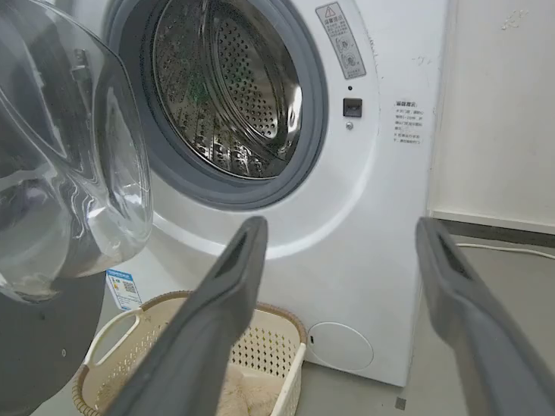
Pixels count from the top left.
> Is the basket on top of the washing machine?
No, it's on the floor.
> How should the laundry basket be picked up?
Grip it by a handle or its rim and lift it slowly, keeping it level so nothing falls out.
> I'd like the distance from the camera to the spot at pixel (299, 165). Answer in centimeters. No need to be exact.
Depth: 49 cm.
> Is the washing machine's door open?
Yes, it's open.
